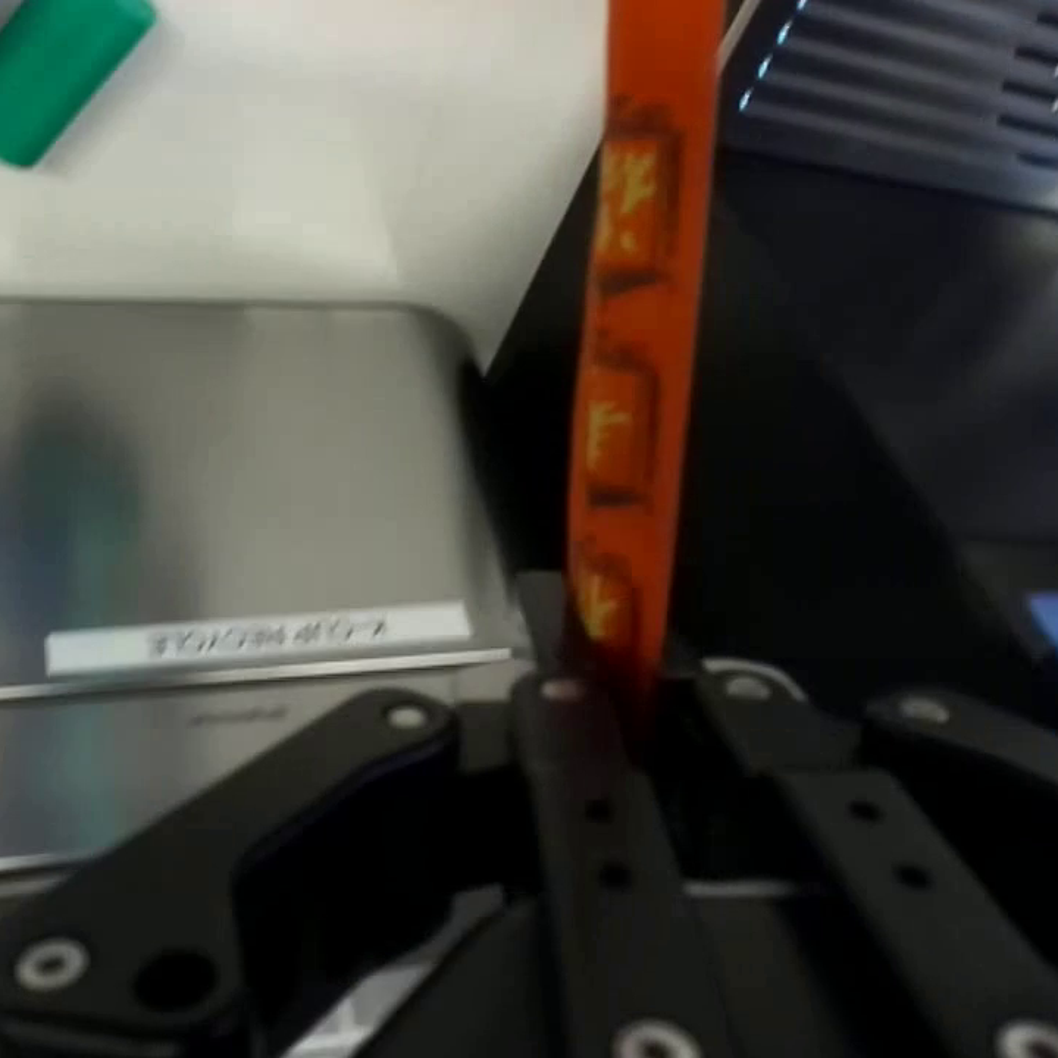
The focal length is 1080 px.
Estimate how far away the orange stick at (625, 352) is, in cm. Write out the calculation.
Physical size ≈ 1.4 cm
Endpoints: (580, 348), (694, 358)
Size in pixels = √((694 - 580)² + (358 - 348)²) = 114 px
Depth = focal length · physical size / size in pixels = 1080 · 1.4 / 114 = 13.3 cm
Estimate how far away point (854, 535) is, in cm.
27.0
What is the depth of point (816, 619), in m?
0.279
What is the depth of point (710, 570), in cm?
31.5
